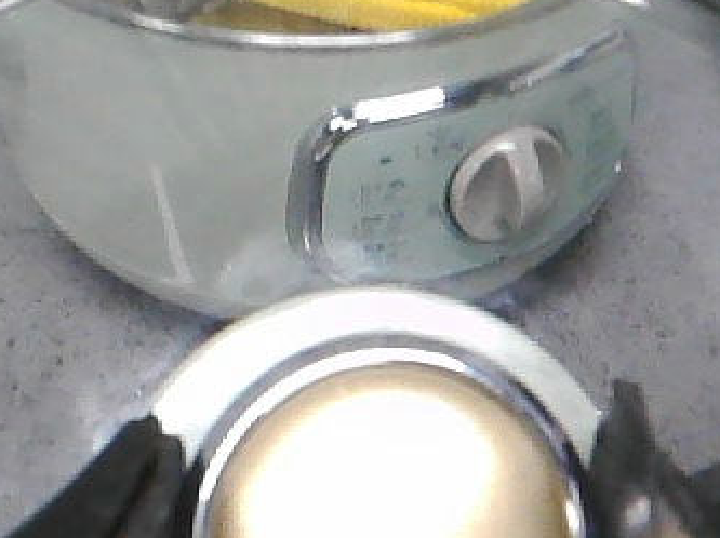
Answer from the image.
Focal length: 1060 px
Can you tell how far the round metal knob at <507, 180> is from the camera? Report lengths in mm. 328
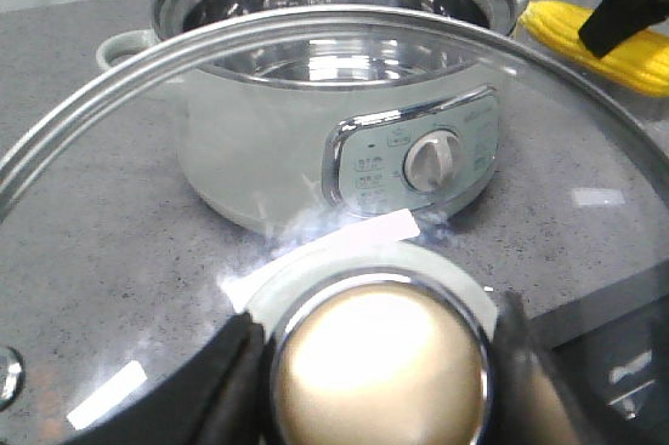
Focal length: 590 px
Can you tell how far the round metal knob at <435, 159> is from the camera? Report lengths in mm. 363
